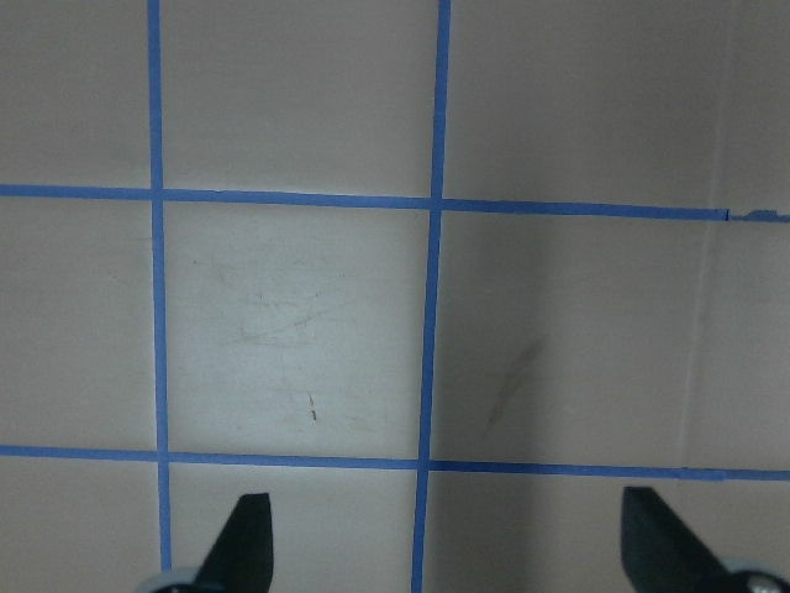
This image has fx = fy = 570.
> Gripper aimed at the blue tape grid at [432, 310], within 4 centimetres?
yes
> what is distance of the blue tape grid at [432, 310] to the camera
approx. 51 centimetres
